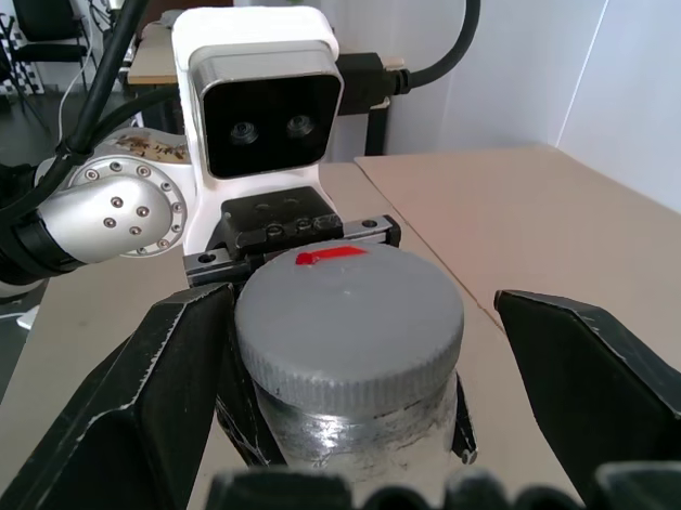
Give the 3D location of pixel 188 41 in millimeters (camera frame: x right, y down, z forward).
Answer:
(-42, -58, 115)

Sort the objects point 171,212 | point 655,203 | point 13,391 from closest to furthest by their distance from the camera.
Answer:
point 171,212, point 13,391, point 655,203

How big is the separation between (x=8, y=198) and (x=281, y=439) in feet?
0.657

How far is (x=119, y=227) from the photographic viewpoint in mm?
203

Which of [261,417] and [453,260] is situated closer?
[261,417]

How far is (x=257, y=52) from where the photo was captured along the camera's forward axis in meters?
0.115

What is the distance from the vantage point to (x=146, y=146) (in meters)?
0.205

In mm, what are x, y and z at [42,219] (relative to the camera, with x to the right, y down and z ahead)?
(-139, -17, 194)

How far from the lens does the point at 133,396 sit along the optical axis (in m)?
0.057

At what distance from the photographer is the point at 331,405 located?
0.245 feet

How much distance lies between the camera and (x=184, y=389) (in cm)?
6.9

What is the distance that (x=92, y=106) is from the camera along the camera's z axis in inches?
5.16

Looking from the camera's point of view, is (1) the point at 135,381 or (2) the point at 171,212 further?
(2) the point at 171,212

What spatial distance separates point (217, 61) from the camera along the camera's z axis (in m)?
0.112

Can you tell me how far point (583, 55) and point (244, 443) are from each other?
826mm

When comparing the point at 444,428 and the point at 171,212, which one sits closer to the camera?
the point at 444,428

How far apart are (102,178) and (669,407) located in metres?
0.216

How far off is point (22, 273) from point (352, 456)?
0.211 meters

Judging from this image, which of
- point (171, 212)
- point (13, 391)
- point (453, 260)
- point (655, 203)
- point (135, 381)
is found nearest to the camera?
point (135, 381)

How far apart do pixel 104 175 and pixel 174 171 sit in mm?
32

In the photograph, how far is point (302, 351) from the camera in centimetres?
7.9

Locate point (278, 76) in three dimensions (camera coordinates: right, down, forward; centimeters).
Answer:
(-1.7, -4.8, 11.4)

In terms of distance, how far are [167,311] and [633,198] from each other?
780 millimetres
